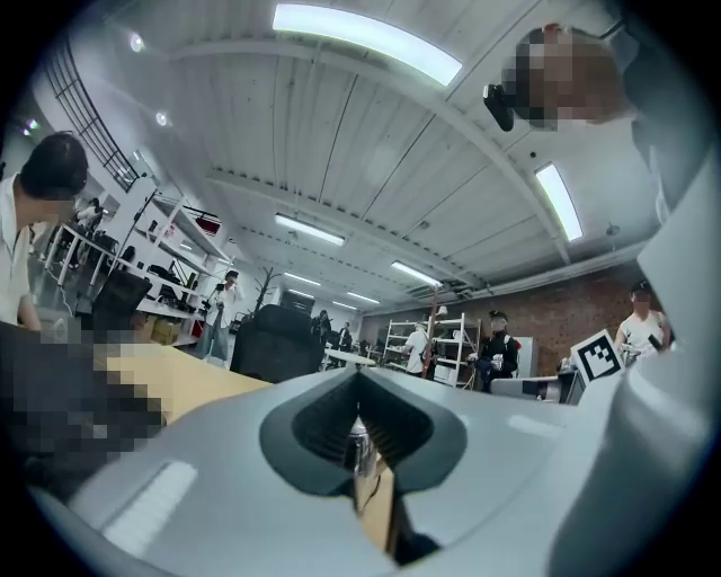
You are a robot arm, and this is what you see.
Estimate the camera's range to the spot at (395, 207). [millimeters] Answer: 2079mm
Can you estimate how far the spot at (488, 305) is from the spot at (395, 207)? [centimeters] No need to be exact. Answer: 268cm
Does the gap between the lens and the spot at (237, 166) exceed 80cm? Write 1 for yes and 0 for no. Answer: 1
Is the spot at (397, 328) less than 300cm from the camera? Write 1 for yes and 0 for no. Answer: 0
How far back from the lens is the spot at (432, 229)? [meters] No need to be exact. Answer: 2.27m
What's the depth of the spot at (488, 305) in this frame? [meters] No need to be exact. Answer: 2.94m
